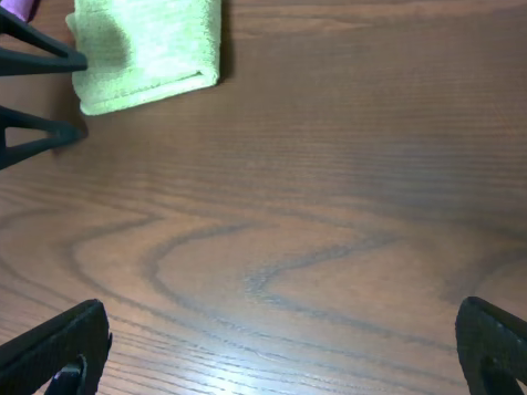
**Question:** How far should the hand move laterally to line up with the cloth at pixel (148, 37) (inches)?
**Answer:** Probably 4.7 inches to the left.

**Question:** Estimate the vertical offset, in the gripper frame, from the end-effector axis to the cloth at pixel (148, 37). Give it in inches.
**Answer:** Jog 2.6 inches up.

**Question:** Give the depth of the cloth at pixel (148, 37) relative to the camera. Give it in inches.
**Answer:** About 12.8 inches.

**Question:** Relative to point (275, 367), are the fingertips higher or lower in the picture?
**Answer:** The fingertips are higher in the picture.

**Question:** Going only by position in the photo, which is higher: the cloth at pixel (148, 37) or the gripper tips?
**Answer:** In the photo, the cloth at pixel (148, 37) appears higher than the gripper tips.

